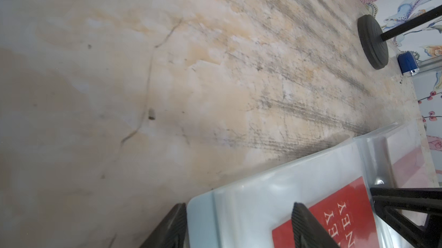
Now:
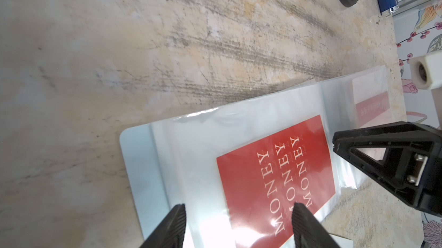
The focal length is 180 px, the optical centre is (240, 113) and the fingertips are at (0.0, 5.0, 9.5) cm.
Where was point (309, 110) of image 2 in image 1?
[352, 172]
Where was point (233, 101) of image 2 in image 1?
[294, 160]
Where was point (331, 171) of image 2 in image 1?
[377, 239]
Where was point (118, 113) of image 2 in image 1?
[226, 168]
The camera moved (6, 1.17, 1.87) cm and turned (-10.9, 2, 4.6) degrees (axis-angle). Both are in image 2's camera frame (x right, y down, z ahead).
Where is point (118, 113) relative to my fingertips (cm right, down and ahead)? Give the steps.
In image 1: (226, 168)
Lens distortion: small
Without the rotation = (226, 168) rotated by (10.9, -2, -4.6) degrees = (223, 133)
Parallax in x = 223 - 118 = 105 px
Pixels from centre = 223 - 240 = -17 px
Depth = (focal length · move right - pixels from centre · move ahead) / parallax = (180 · 6 - (-17) · 1.87) / 105 = (1080 - (-31.79)) / 105 = 1111.79 / 105 = 10.6 cm
Right of the camera = (x - centre x) · depth / focal length = (118 - 240) · 10.6 / 180 = -7.2 cm
Down from the camera = (y - centre y) · depth / focal length = (113 - 113) · 10.6 / 180 = 0.0 cm
Offset = (right, down, depth) - fingertips = (-7.2, 0.0, 10.6) - (0.0, 5.0, 9.5) = (-7.2, -5.0, 1.1) cm
Is that point where the fingertips would close? no
